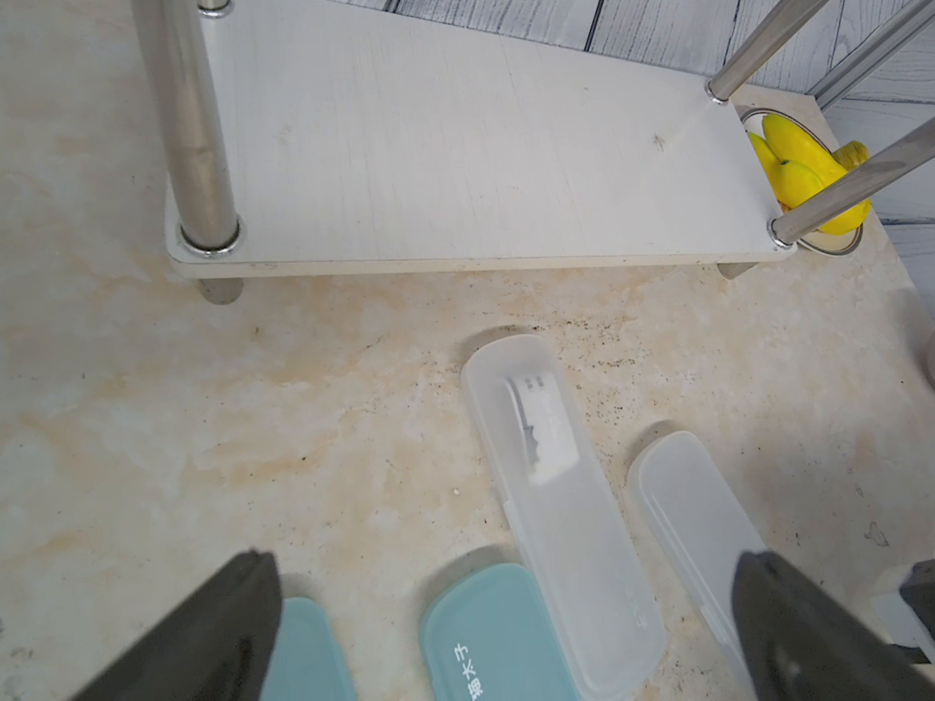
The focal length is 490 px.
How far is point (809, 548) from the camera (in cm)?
40.8
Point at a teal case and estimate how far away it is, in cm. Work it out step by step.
Location: (492, 650)
Endpoints: (428, 669), (553, 627)
Span in pixels = sqrt((553 - 428)^2 + (669 - 627)^2) = 132 px
Real span: about 7.4 cm
Distance = focal length * real span / span in pixels = 490 * 7.4 / 132 = 27.5 cm
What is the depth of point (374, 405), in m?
0.317
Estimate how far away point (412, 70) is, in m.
0.354
